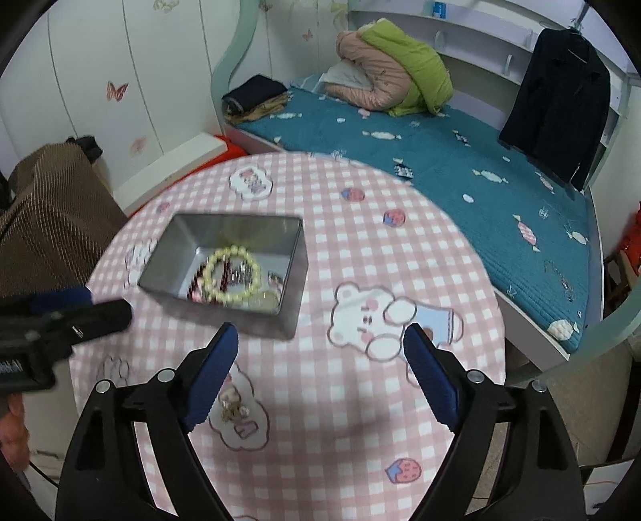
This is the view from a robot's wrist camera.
<question>Given the spot at pixel 428,368 and the spot at pixel 331,398, return the one closer to the camera.</question>
<answer>spot at pixel 428,368</answer>
<question>Given the spot at pixel 331,181 and the spot at pixel 303,431, return the one closer to the camera.</question>
<answer>spot at pixel 303,431</answer>
<question>Given the spot at pixel 364,242 and the spot at pixel 330,378, return the one closer to the camera.</question>
<answer>spot at pixel 330,378</answer>
<question>What's the camera's distance to the spot at pixel 161,271, in millimeters? No need to be exact.</question>
<answer>217</answer>
<question>Please compute the straight-line distance between the spot at pixel 331,181 and the spot at pixel 303,431. Measure in millimeters. No need to be exact.</question>
<answer>312</answer>
<question>Estimate, in the real 3D scene, the distance from the spot at pixel 330,378 to the spot at pixel 364,242. Measure in millimeters. No need to be exact.</question>
<answer>155</answer>
